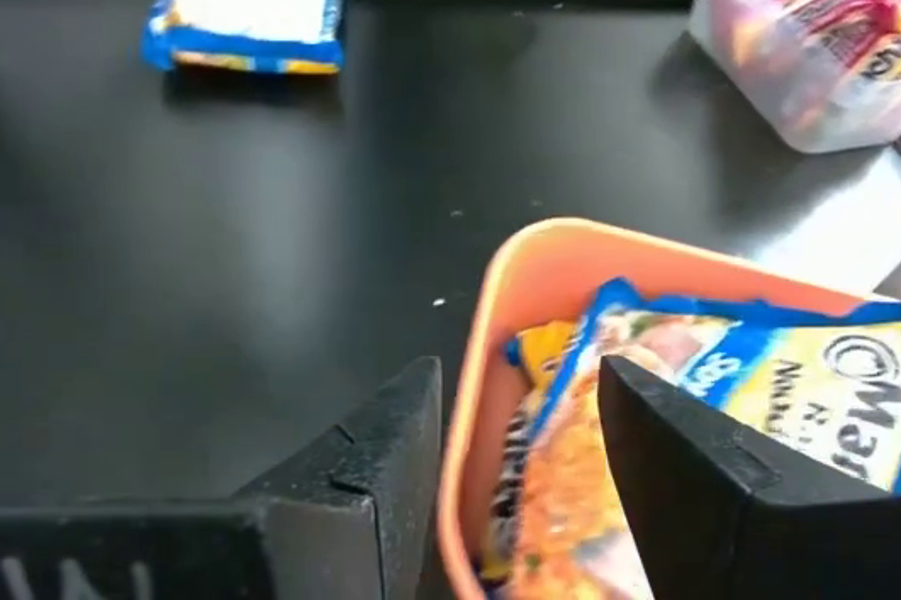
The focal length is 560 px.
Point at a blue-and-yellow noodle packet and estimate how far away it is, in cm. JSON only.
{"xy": [258, 31], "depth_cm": 31.5}
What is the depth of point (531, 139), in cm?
35.6
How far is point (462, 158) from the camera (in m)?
0.336
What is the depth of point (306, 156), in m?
0.314
